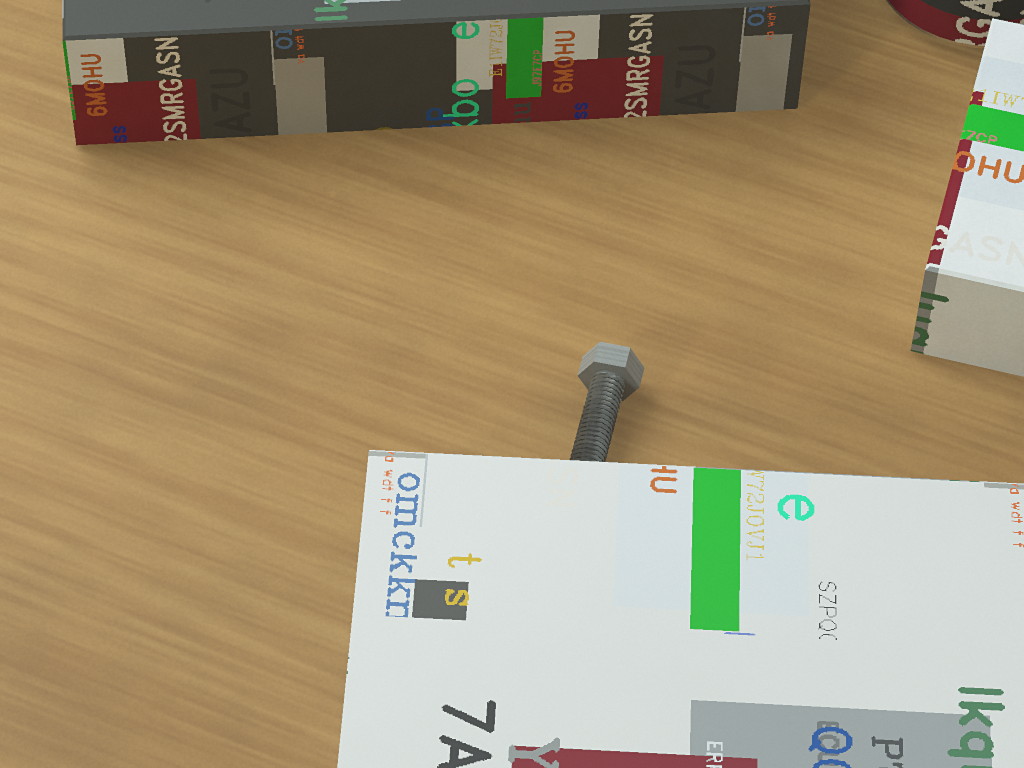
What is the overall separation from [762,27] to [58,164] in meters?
0.17

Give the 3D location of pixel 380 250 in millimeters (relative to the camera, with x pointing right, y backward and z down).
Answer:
(-31, -766, -32)

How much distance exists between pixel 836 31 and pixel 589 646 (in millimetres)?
216

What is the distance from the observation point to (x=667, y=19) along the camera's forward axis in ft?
2.52

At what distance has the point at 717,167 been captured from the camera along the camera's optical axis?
0.78 meters

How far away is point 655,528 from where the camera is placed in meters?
0.68

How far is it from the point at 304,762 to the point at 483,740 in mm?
49

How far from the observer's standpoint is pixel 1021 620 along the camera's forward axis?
2.194 feet

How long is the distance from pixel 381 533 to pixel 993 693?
131 mm

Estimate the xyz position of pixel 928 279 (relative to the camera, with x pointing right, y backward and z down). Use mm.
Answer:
(94, -728, -23)

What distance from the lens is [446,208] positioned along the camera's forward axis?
0.77 metres

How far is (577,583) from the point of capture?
673 mm

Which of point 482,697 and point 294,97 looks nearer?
point 482,697

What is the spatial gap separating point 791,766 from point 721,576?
47mm

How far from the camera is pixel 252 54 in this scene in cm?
76.4

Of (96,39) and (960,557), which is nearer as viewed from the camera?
(960,557)

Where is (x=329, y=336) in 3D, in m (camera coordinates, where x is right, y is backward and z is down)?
(-0.042, -0.749, -0.011)

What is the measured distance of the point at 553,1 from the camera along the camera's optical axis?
30.10 inches

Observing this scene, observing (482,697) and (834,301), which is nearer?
(482,697)

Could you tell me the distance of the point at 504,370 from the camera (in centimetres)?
74.4

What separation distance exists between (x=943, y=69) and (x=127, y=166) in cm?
20.3
